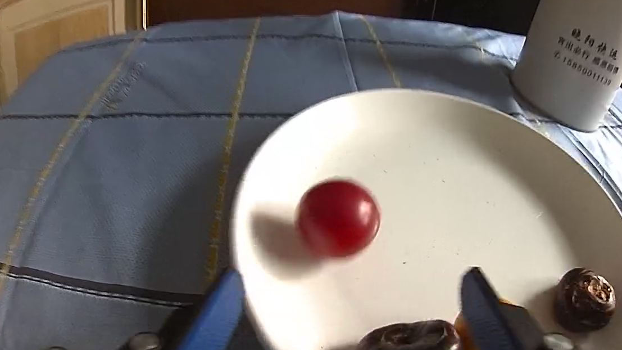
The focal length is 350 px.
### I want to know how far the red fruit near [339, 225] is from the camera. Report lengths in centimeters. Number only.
15.4

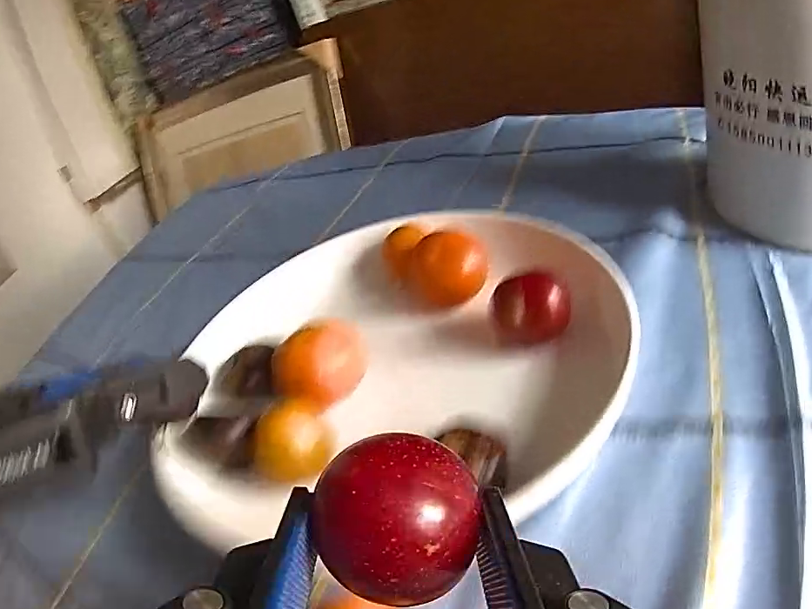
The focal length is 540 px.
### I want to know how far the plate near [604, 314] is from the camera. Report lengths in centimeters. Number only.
25.2

